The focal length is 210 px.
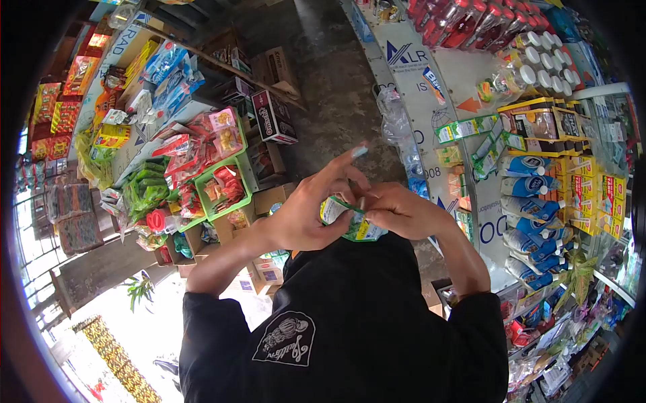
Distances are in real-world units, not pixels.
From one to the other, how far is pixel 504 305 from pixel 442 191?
123.8 cm

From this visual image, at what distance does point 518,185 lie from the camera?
37.1 cm

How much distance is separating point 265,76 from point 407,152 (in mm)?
1049

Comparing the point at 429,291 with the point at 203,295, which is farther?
the point at 429,291

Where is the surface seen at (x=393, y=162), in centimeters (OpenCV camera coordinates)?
(44.0, -31.3, 142.2)

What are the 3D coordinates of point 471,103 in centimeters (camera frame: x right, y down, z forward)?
(37.1, -27.4, 40.7)

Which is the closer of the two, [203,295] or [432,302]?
[203,295]

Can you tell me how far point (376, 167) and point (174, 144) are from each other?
4.178ft

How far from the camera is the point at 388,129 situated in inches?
44.84

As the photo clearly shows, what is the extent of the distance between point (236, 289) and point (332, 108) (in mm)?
1498

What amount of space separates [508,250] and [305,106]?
146.2cm

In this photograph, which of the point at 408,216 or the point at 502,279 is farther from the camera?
the point at 502,279

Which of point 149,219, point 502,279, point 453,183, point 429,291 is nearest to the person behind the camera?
point 502,279

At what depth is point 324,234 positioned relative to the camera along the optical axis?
24.7 centimetres

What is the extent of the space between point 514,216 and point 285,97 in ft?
4.378

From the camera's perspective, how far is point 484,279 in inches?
12.24

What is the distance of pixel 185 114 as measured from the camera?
0.695 meters

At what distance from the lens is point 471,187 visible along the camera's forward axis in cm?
46.5

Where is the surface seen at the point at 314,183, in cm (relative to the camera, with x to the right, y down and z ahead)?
(-2.0, -2.5, 23.0)

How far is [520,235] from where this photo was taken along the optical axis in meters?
0.385

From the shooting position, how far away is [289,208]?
0.801 ft

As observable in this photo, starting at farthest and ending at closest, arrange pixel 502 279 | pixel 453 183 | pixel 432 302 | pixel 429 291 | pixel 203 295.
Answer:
pixel 429 291 → pixel 432 302 → pixel 453 183 → pixel 502 279 → pixel 203 295

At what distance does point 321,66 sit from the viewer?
4.327ft
